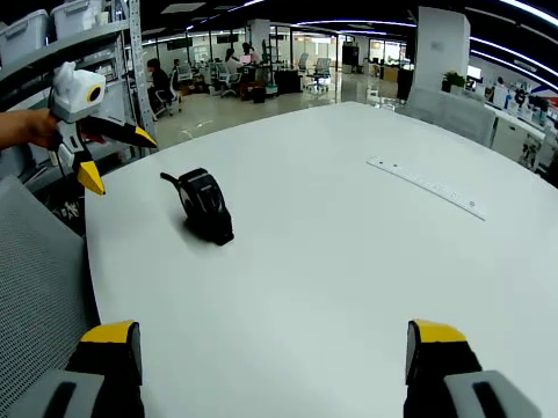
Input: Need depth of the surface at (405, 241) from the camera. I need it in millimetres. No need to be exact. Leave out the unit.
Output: 323
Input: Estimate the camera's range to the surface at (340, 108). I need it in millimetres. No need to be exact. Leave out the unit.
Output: 975
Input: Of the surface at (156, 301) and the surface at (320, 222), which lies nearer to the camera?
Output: surface at (156, 301)
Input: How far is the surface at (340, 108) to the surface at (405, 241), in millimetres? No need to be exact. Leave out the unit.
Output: 816
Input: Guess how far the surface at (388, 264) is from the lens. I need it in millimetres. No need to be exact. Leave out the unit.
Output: 290
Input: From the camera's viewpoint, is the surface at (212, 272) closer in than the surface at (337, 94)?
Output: Yep
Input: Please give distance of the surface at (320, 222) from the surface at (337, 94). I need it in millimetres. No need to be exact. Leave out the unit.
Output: 4809
